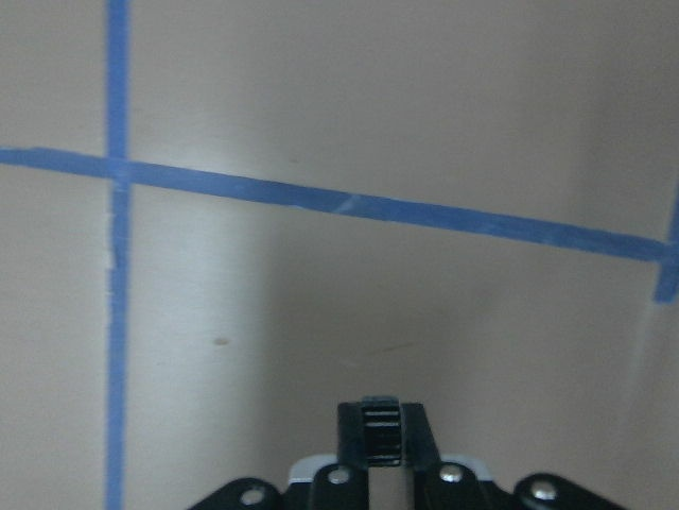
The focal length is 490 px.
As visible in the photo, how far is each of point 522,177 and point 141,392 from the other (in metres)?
0.228

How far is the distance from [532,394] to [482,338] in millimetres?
37

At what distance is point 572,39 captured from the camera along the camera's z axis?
0.676ft

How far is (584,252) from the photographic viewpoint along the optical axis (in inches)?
8.74

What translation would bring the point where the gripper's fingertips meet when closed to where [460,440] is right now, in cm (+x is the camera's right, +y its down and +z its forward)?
(4.8, 3.6, 9.0)

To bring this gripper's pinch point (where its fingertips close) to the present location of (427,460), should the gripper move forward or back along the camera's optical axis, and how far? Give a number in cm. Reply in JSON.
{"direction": "back", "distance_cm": 3.8}

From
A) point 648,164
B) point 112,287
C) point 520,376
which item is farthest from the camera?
point 112,287

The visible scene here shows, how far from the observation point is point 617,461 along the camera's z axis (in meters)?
0.240

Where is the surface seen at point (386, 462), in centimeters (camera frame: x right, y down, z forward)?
(1.2, 6.1, 14.4)

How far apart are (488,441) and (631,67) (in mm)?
184

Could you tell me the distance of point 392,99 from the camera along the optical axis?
0.727 ft

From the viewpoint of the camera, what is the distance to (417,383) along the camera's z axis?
24.7 cm

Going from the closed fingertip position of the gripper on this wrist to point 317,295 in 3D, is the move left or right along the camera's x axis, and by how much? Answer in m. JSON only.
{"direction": "left", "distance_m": 0.025}

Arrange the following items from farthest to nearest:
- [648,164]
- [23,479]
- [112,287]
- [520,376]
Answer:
[23,479], [112,287], [520,376], [648,164]

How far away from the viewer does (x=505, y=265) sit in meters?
0.229

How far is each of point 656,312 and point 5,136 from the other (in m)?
0.332

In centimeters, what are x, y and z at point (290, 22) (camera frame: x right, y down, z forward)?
(-2.4, -10.5, 22.2)

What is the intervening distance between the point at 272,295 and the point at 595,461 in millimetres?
180

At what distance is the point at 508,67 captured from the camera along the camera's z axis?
21.2 centimetres

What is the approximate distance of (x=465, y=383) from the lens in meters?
0.243

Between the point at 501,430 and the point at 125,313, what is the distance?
0.671 feet

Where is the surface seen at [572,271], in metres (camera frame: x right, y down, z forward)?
(0.104, 0.008, 0.225)

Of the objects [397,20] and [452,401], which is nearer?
[397,20]

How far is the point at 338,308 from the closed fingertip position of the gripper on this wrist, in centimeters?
9.2

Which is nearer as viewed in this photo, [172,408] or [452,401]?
[452,401]

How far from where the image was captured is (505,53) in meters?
0.211
